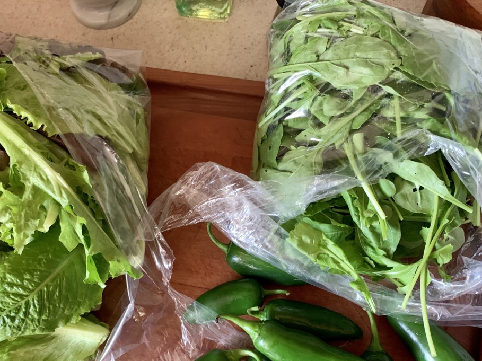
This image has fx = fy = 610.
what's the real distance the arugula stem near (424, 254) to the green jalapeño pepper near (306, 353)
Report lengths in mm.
Around 96 mm.
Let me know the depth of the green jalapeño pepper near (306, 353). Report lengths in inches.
Around 15.1 in.
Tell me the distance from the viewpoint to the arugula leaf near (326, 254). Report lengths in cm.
Around 35.8 cm.
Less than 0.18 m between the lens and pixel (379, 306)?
No.
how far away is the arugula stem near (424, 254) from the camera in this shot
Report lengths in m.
Around 0.343 m.
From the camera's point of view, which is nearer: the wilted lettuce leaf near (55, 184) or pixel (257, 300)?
The wilted lettuce leaf near (55, 184).
